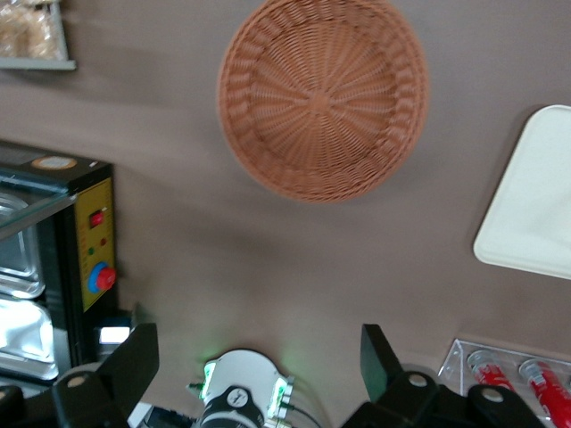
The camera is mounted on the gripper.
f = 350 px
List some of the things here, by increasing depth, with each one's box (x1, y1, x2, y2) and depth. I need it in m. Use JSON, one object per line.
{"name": "plastic-wrapped bread", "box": [26, 9, 62, 60], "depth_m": 0.501}
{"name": "round wicker basket", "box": [219, 0, 428, 202], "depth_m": 0.525}
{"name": "white plastic tray", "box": [474, 105, 571, 279], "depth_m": 0.567}
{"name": "black toaster oven", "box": [0, 141, 119, 385], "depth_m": 0.579}
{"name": "red soda can", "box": [519, 358, 571, 428], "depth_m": 0.592}
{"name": "silver metal tray", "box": [0, 193, 45, 299], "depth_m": 0.610}
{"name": "red soda can", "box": [468, 350, 515, 391], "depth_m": 0.651}
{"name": "silver metal tray", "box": [0, 299, 58, 380], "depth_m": 0.658}
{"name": "clear plastic container", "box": [438, 339, 571, 428], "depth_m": 0.696}

